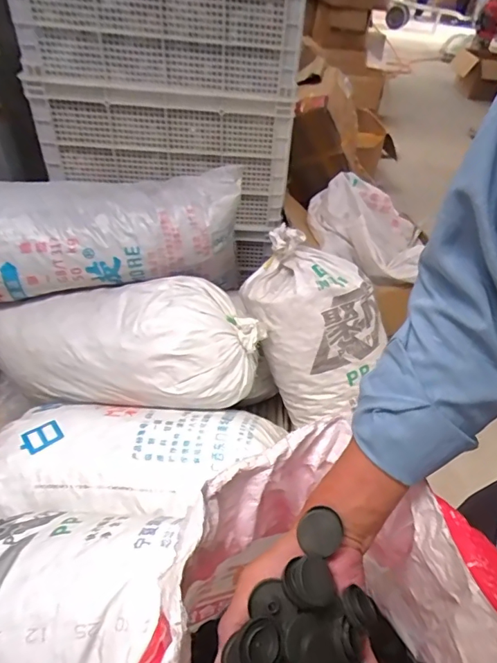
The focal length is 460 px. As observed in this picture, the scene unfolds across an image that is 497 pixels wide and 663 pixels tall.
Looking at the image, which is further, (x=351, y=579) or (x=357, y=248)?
(x=357, y=248)

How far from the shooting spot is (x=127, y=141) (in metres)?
1.493

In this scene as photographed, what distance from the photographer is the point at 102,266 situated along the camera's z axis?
1270 mm

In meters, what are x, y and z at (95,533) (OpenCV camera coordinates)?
(-0.274, 0.367, 0.847)

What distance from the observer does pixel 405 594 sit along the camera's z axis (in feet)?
1.559

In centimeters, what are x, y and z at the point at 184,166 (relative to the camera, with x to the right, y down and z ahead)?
(-19.3, -51.3, 152.2)

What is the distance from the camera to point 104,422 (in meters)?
1.146

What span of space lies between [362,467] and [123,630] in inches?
22.70

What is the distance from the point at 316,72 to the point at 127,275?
1306 mm

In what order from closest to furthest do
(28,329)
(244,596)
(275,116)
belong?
(244,596) < (28,329) < (275,116)

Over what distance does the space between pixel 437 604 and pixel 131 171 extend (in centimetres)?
147.0

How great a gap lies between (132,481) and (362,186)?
1.244 m

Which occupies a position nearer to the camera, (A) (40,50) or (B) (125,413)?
(B) (125,413)

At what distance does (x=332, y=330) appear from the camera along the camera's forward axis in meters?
1.185

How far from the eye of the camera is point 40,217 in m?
1.279

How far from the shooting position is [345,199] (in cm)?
158.8

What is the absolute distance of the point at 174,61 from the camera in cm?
137.4

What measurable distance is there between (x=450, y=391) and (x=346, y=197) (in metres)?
1.374

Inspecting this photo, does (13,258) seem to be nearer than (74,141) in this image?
Yes

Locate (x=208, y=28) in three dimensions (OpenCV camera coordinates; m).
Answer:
(-0.101, -0.809, 1.321)

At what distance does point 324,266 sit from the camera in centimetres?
122.5

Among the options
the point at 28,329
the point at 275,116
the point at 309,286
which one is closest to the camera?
the point at 309,286

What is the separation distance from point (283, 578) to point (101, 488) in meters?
0.830
